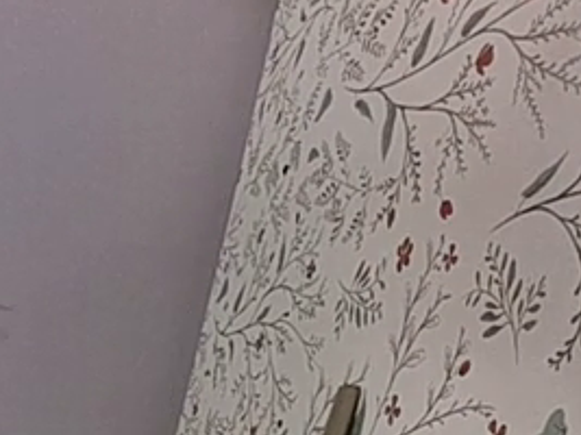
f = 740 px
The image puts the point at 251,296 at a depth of 60.2 centimetres.
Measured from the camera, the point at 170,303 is 77.8 centimetres away.
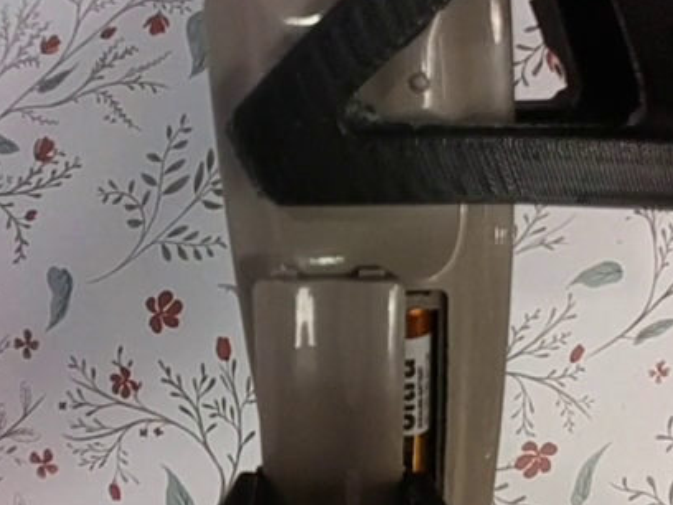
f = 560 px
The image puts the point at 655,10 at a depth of 6.2 centimetres.
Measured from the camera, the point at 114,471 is 21.9 centimetres away.
